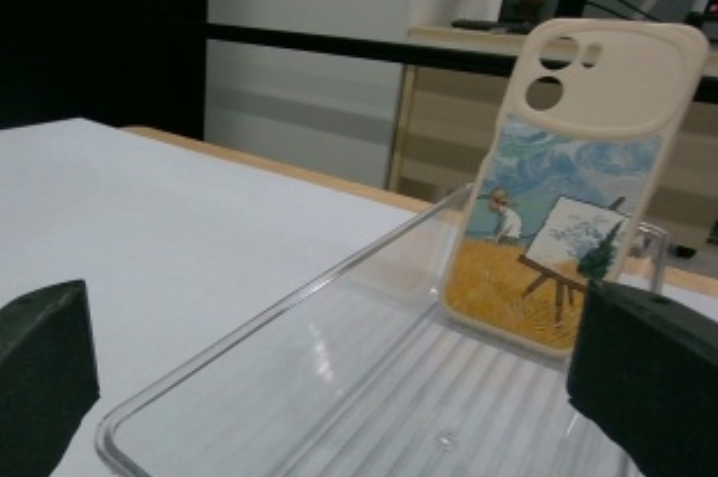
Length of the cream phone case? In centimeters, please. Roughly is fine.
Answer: Roughly 17 centimetres.
